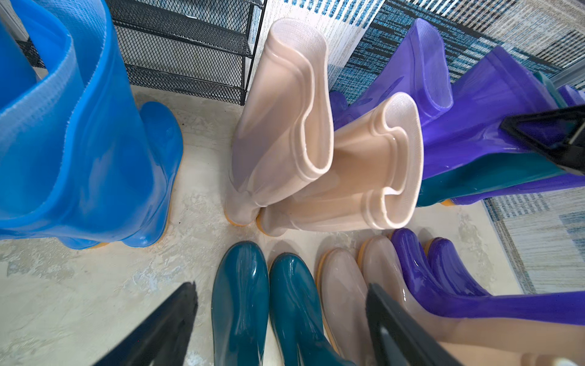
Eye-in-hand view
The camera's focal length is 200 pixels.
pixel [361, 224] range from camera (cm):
16.5
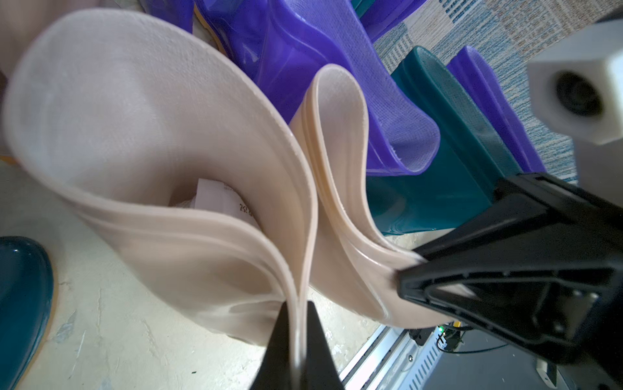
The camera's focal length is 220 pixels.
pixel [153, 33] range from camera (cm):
8.8
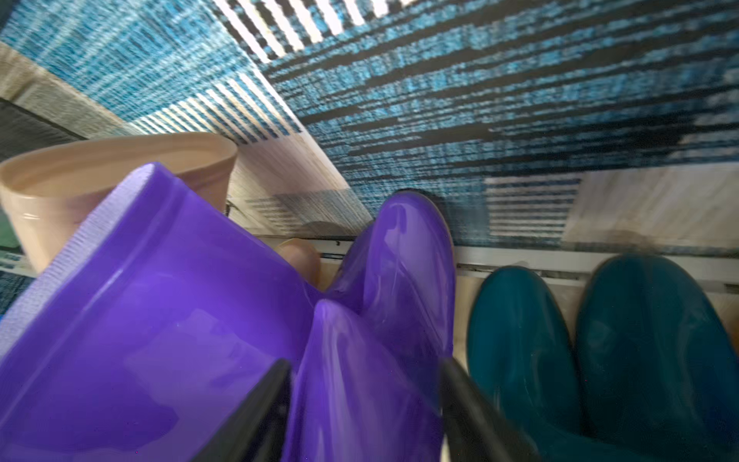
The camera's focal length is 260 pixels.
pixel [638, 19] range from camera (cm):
11.8
